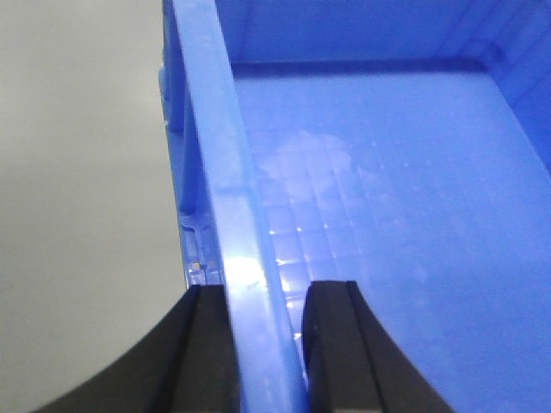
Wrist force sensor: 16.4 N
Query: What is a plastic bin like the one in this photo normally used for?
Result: It is normally used for storing or carrying things.
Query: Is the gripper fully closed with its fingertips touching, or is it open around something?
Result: Open around something
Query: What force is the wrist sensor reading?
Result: The wrist force sensor reads 16.4 N.
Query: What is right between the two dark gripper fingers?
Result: The bin's rim
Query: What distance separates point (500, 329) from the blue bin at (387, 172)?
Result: 133 millimetres
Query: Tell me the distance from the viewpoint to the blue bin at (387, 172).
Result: 337 millimetres
